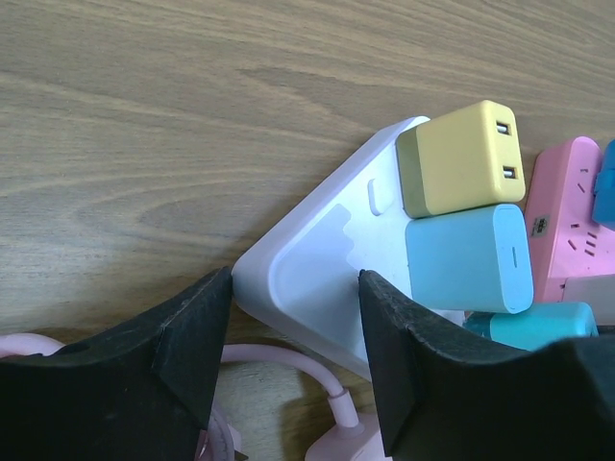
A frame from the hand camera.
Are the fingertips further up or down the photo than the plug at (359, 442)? up
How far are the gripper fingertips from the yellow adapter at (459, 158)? 3.2 in
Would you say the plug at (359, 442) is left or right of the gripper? right
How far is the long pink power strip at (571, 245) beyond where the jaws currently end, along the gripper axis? 2.4 in
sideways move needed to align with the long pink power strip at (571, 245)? 6.7 in to the right
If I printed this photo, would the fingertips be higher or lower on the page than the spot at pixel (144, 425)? higher
